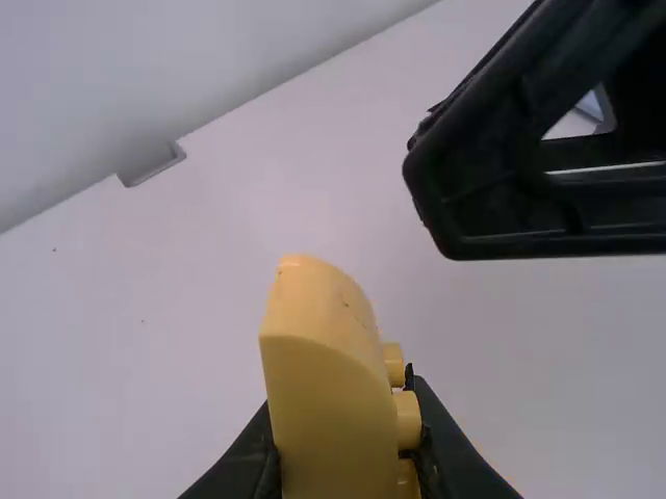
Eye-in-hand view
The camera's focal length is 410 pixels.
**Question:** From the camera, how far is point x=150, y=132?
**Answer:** 42.3cm.

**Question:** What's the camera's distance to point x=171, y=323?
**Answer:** 30.6cm.

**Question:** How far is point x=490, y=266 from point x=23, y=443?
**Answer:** 34.8cm.

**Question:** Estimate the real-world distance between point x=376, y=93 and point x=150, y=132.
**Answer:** 24.3cm.

